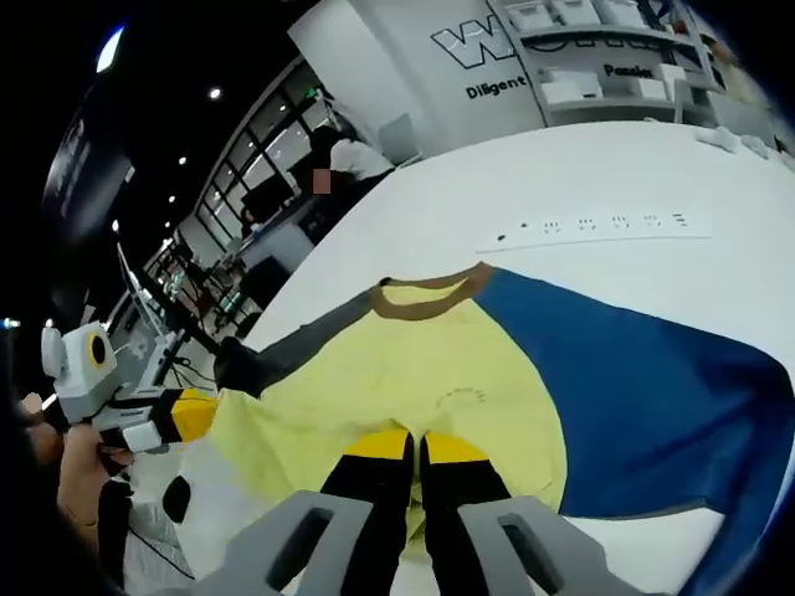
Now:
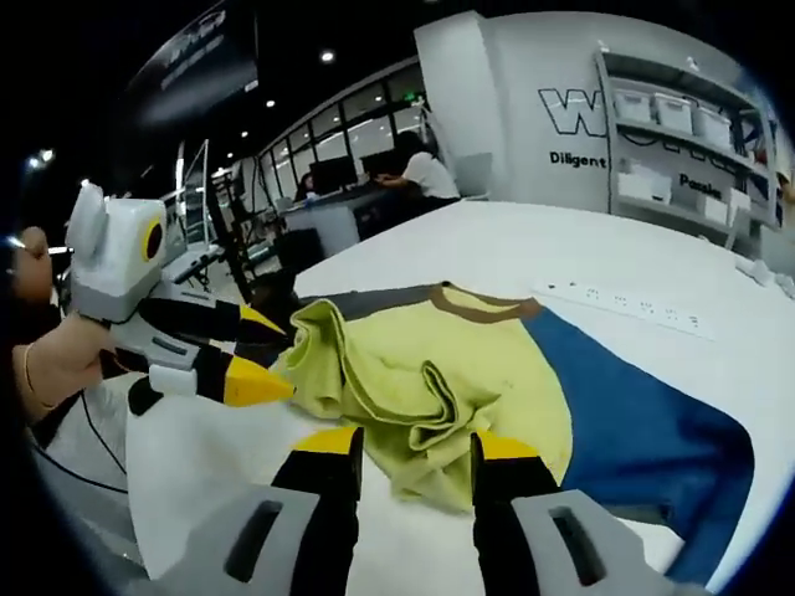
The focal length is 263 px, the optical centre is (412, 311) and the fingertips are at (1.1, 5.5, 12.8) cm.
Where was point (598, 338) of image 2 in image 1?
[571, 285]
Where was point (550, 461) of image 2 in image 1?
[543, 481]
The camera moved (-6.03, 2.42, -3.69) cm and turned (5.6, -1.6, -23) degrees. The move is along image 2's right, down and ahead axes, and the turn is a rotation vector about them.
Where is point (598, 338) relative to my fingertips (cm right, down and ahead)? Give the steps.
In image 1: (571, 285)
Lens distortion: significant, but it mostly cancels in the depth
Corrected for the turn = (571, 285) rotated by (-5.6, 1.6, 23) degrees = (574, 377)
Disparity in y = 377 - 338 = 39 px
Pixels from centre = 377 - 311 = 66 px
Depth = (focal length × move down - pixels from centre × move ahead) / disparity = (263 × 2.42 - 66 × (-3.69)) / 39 = (636.46 - (-243.54)) / 39 = 880 / 39 = 22.6 cm
Right of the camera ≈ 19.6 cm
Down from the camera ≈ 2.9 cm
Offset = (right, down, depth) - fingertips = (19.6, 2.9, 22.6) - (1.1, 5.5, 12.8) = (18.5, -2.6, 9.8) cm
Between the fingers? no
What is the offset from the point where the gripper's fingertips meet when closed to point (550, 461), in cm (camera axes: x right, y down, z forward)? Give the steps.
In image 1: (543, 481)
Lens distortion: too large to triangulate
Depth by eye ≈ 13.4 cm
Right of the camera ≈ 9.1 cm
Down from the camera ≈ 9.8 cm
Offset = (right, down, depth) - fingertips = (9.1, 9.8, 13.4) - (1.1, 5.5, 12.8) = (8.0, 4.3, 0.6) cm
Between the fingers? no
